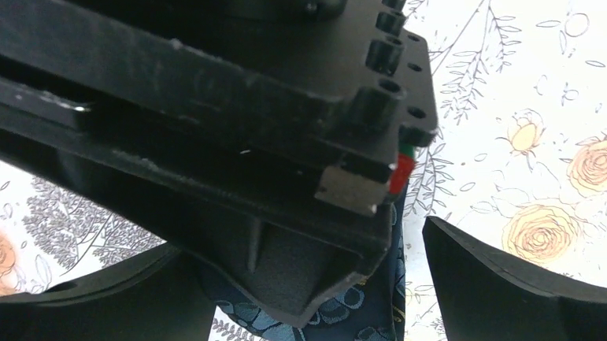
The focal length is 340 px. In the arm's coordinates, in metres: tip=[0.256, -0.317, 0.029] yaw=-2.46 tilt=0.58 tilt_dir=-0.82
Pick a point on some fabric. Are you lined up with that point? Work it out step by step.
Fabric: at (539, 174)
Where the gripper would land: (328, 221)
Gap right in the image ≈ 0.099 m
Gap up in the image ≈ 0.017 m
Image right, in the arm's axes = (cos(yaw), sin(yaw)) = (cos(-2.46), sin(-2.46)) = (-0.777, -0.630)
Image up, in the arm's axes = (-sin(yaw), cos(yaw)) = (0.630, -0.777)
Move = gap right * image right + gap up * image up = 0.099 * (-0.777, -0.630) + 0.017 * (0.630, -0.777) = (-0.066, -0.076) m
Goal = tip + move = (0.256, -0.317) + (-0.066, -0.076) = (0.190, -0.393) m
Distance to move = sqrt((-0.066)^2 + (-0.076)^2) = 0.101 m
Lined up (within 0.02 m)? 0.101 >= 0.02, so no
